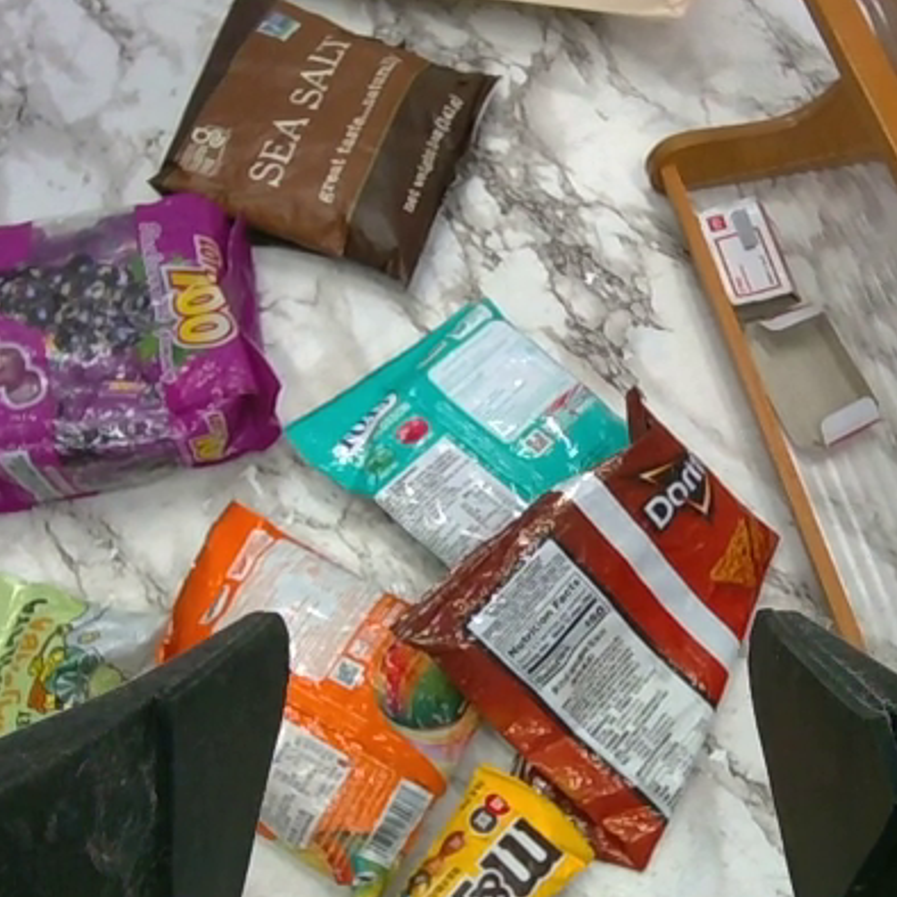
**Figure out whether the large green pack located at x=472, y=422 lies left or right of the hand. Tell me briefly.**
My answer: left.

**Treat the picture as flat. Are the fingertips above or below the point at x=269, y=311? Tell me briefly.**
The fingertips appear below the point at x=269, y=311 in the picture.

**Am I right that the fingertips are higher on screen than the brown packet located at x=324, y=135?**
No.

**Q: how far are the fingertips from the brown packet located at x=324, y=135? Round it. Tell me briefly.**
Estimated at 0.43 metres.

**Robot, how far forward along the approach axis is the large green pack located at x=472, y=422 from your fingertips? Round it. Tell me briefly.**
0.25 metres.

